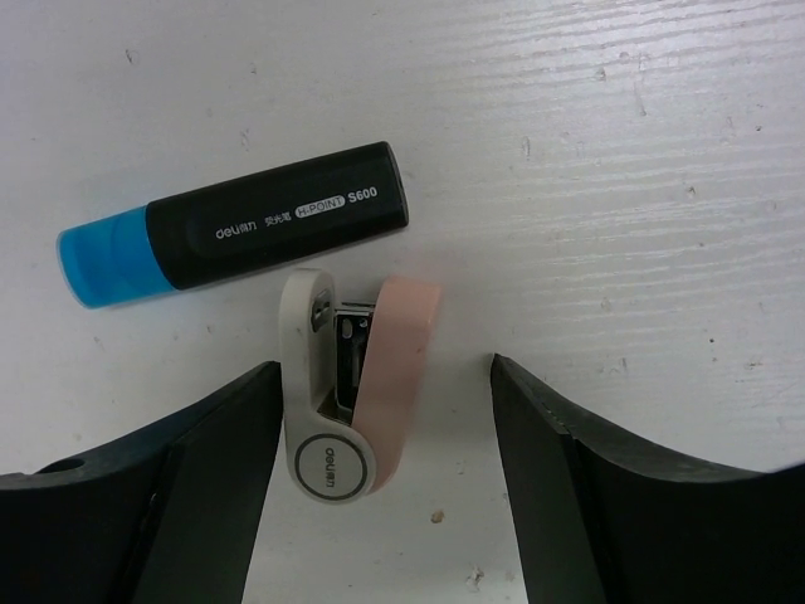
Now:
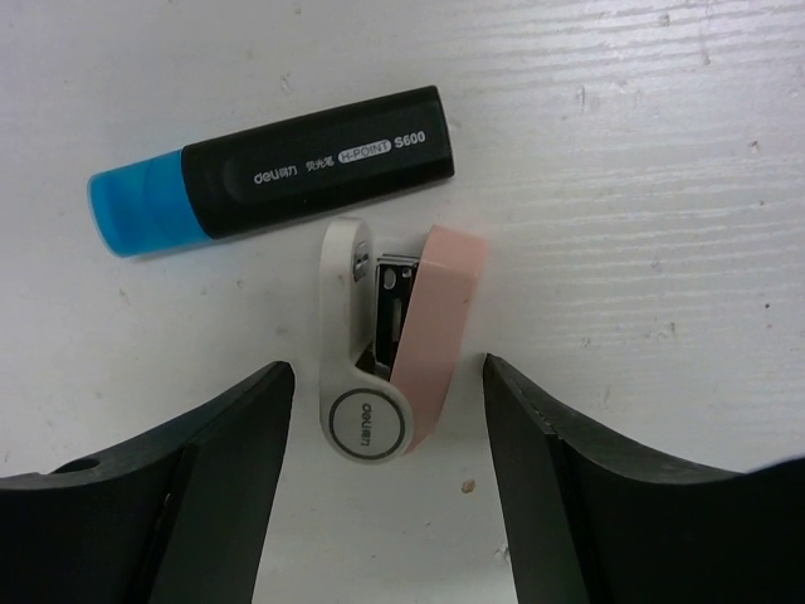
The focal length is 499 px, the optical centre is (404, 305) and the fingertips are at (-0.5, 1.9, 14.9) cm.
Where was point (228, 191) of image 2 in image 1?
[191, 246]
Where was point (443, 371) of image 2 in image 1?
[402, 415]
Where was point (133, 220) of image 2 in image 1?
[102, 274]
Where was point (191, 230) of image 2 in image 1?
[157, 282]
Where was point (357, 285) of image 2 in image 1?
[317, 334]
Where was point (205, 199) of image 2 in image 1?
[169, 253]
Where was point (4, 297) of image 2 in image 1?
out of view
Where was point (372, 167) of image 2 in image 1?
[329, 220]
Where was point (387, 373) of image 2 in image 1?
[349, 417]
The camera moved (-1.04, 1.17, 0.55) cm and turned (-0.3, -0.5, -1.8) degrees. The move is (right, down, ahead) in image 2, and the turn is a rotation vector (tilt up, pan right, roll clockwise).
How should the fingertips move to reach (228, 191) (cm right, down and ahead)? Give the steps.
Same point in image 1: (191, 246)
Lens distortion: small
With the camera's turn undone = (191, 246) rotated by (0.3, 0.5, 1.8) degrees = (198, 237)
Parallax in y = 237 − 191 = 46 px
Pixels from centre = 237 − 305 = -68 px
Depth = (focal length × move down − pixels from centre × move ahead) ÷ parallax = (499 × 1.17 − (-68) × 0.55) ÷ 46 = (583.83 − (-37.4)) ÷ 46 = 621.23 ÷ 46 = 13.5 cm
Right of the camera = (x − centre x) × depth ÷ focal length = (228 − 404) × 13.5 ÷ 499 = -4.8 cm
Down from the camera = (y − centre y) × depth ÷ focal length = (191 − 305) × 13.5 ÷ 499 = -3.1 cm
Offset = (right, down, depth) − fingertips = (-4.8, -3.1, 13.5) − (-0.5, 1.9, 14.9) = (-4.3, -5.0, -1.4) cm
Between the fingers? no
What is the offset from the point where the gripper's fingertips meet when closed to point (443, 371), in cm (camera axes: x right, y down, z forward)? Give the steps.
Same point in image 1: (402, 415)
Lens distortion: small
With the camera's turn undone = (402, 415) rotated by (0.3, 0.5, 1.8) degrees = (403, 412)
Parallax in y = 412 − 371 = 41 px
Pixels from centre = 412 − 305 = 107 px
Depth = (focal length × move down − pixels from centre × move ahead) ÷ parallax = (499 × 1.17 − 107 × 0.55) ÷ 41 = (583.83 − 58.85) ÷ 41 = 524.98 ÷ 41 = 12.8 cm
Right of the camera = (x − centre x) × depth ÷ focal length = (443 − 404) × 12.8 ÷ 499 = 1.0 cm
Down from the camera = (y − centre y) × depth ÷ focal length = (371 − 305) × 12.8 ÷ 499 = 1.7 cm
Offset = (right, down, depth) − fingertips = (1.0, 1.7, 12.8) − (-0.5, 1.9, 14.9) = (1.5, -0.2, -2.1) cm
Between the fingers? maybe
